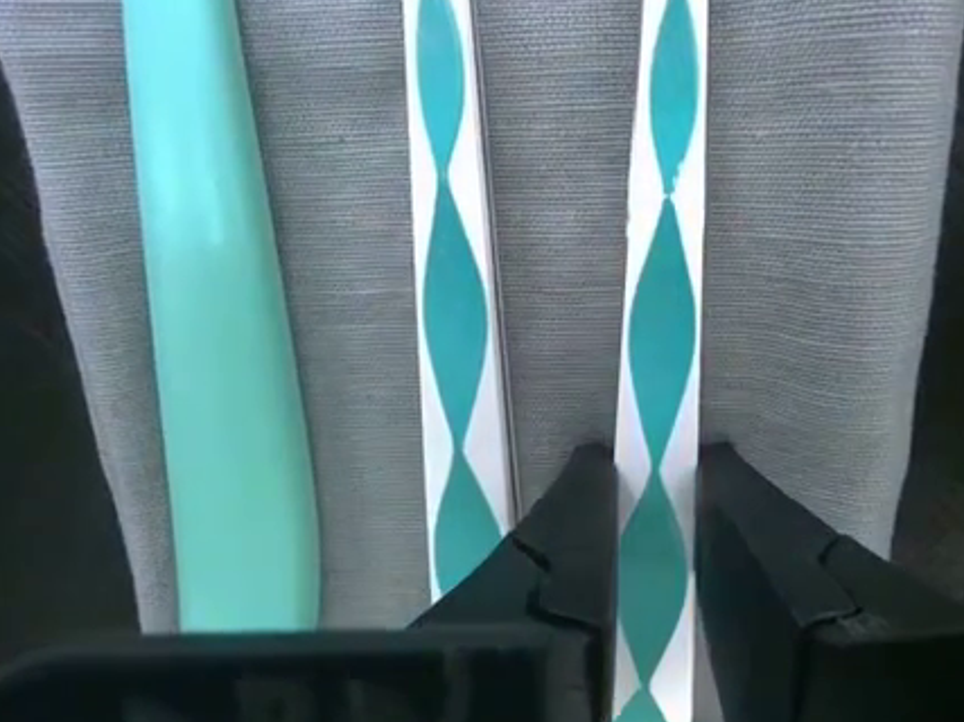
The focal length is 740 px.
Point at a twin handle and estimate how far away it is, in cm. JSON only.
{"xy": [445, 251], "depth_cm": 8.6}
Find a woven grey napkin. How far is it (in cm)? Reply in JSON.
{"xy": [807, 226], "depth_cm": 8.3}
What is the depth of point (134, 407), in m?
0.097
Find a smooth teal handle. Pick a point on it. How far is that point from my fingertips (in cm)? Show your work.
Where the fingertips would meet: pixel (666, 488), depth ≈ 10.9 cm
Smooth teal handle: pixel (208, 296), depth ≈ 8.7 cm
Ahead = object depth - fingertip depth = 8.7 - 10.9 = -2.2 cm
Right of the fingertips ≈ -5.6 cm
Down from the fingertips ≈ -2.6 cm
Straight-line distance = √(ahead² + right² + down²) = √((-2.2)² + (-5.6)² + (-2.6)²) = 6.6 cm
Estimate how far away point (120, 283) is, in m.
0.093
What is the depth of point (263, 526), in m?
0.096
